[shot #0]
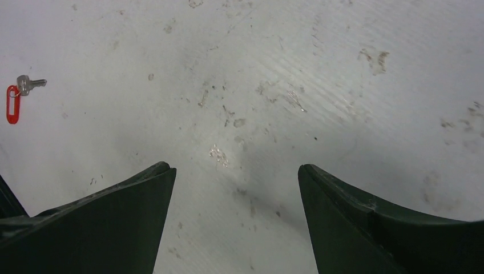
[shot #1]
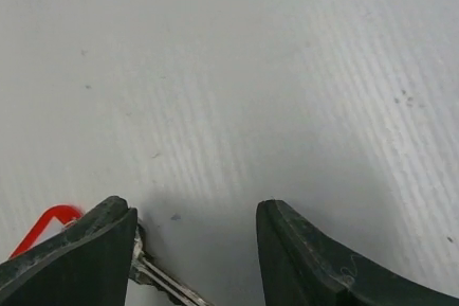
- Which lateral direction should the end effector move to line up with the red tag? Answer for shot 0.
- left
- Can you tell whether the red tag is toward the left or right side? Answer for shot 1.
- left
